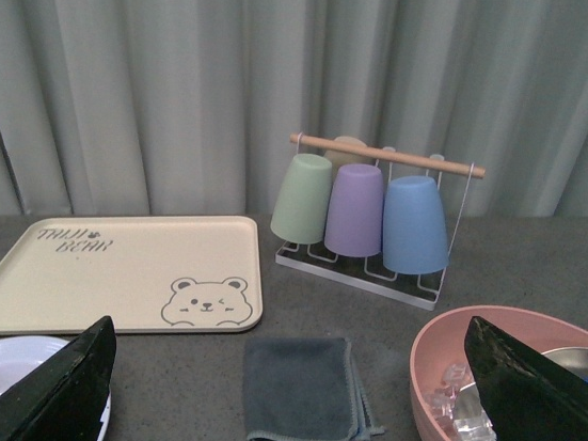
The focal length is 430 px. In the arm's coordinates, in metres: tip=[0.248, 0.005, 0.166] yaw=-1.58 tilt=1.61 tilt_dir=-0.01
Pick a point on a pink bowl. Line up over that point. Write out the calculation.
Pink bowl: pixel (439, 388)
Spot straight below the gripper: below the picture
Gap right in the picture ≈ 0.168 m
Gap up in the picture ≈ 0.209 m
Picture right, in the arm's axes = (cos(yaw), sin(yaw)) = (cos(-1.58), sin(-1.58)) = (-0.009, -1.000)
Picture up, in the arm's axes = (-sin(yaw), cos(yaw)) = (1.000, -0.009)
Move = gap right × picture right + gap up × picture up = 0.168 × (-0.009, -1.000) + 0.209 × (1.000, -0.009) = (0.207, -0.170) m
New position = tip + move = (0.248, 0.005) + (0.207, -0.170) = (0.455, -0.165) m
Distance to move = √(0.207² + (-0.170)²) = 0.268 m
Lined up before the move (within 0.02 m)? 0.268 ≥ 0.02, so no
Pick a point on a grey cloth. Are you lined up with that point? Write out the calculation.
Grey cloth: pixel (302, 390)
Spot straight below the gripper: below the picture
Gap right in the picture ≈ 0.041 m
Gap up in the picture ≈ 0.228 m
Picture right, in the arm's axes = (cos(yaw), sin(yaw)) = (cos(-1.58), sin(-1.58)) = (-0.009, -1.000)
Picture up, in the arm's axes = (-sin(yaw), cos(yaw)) = (1.000, -0.009)
Move = gap right × picture right + gap up × picture up = 0.041 × (-0.009, -1.000) + 0.228 × (1.000, -0.009) = (0.228, -0.043) m
New position = tip + move = (0.248, 0.005) + (0.228, -0.043) = (0.476, -0.038) m
Distance to move = √(0.228² + (-0.043)²) = 0.232 m
Lined up (within 0.02 m)? 0.232 ≥ 0.02, so no
